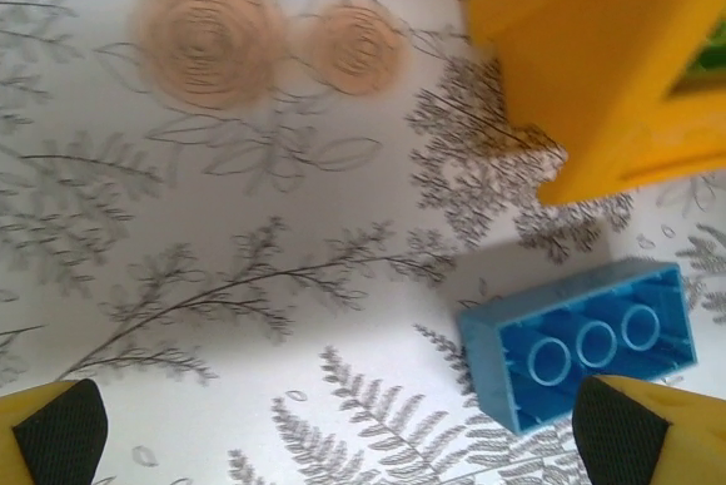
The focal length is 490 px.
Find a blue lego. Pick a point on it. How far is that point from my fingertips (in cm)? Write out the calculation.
Where the fingertips would meet: pixel (339, 401), depth ~ 9.4 cm
Blue lego: pixel (613, 318), depth ~ 14.1 cm
Ahead = object depth - fingertip depth = 14.1 - 9.4 = 4.7 cm
Right of the fingertips ~ 8.1 cm
Down from the fingertips ~ -0.6 cm
Straight-line distance = sqrt(ahead**2 + right**2 + down**2) = sqrt(4.7**2 + 8.1**2 + (-0.6)**2) = 9.4 cm
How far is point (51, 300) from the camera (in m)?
0.123
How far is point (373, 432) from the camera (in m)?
0.144
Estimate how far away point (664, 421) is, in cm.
7.0
